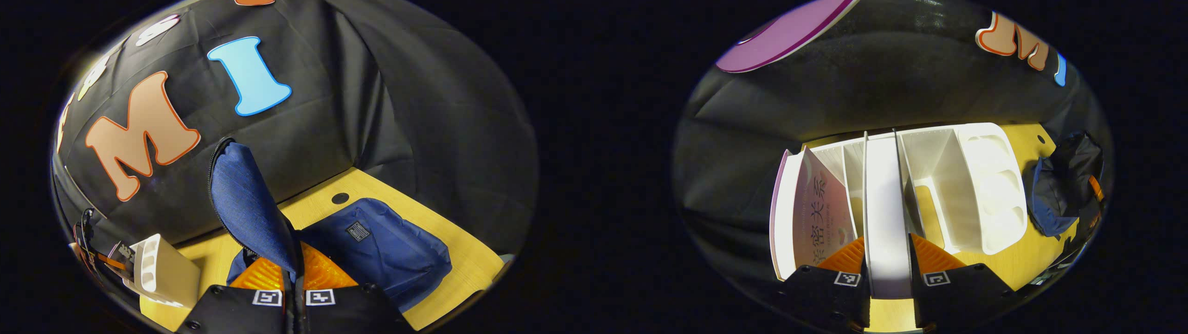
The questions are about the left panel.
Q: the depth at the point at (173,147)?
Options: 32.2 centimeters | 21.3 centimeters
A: 32.2 centimeters
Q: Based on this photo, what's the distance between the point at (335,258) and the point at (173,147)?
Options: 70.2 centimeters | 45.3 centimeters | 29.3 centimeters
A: 45.3 centimeters
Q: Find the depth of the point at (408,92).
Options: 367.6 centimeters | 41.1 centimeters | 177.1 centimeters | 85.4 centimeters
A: 41.1 centimeters
